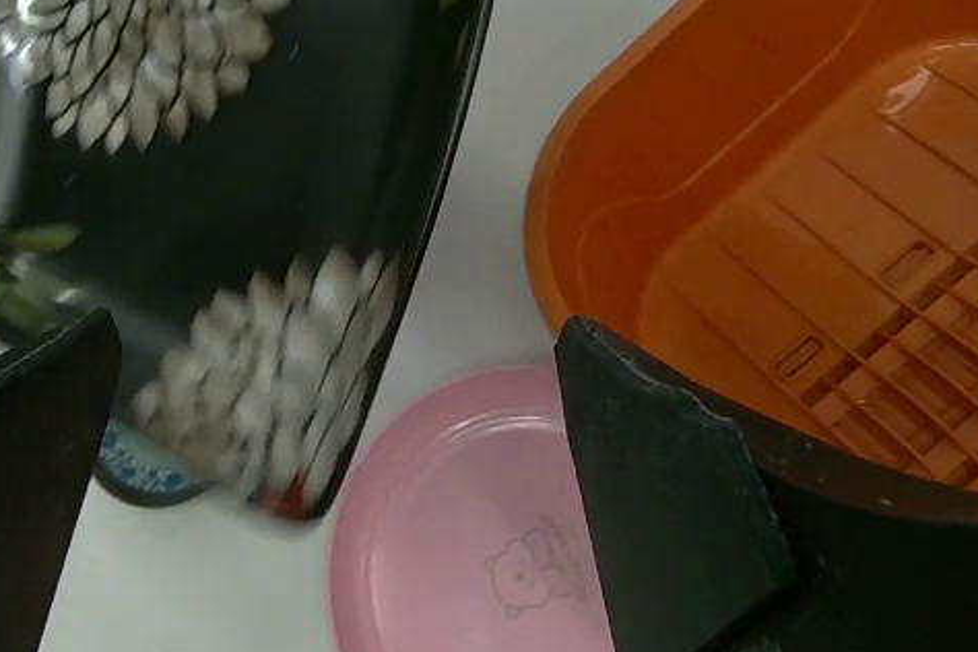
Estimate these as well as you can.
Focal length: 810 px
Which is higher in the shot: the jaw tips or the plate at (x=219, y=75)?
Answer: The plate at (x=219, y=75).
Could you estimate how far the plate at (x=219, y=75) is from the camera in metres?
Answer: 0.225
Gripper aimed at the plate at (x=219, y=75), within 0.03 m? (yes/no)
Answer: No.
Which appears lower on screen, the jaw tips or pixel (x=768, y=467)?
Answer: Pixel (x=768, y=467).
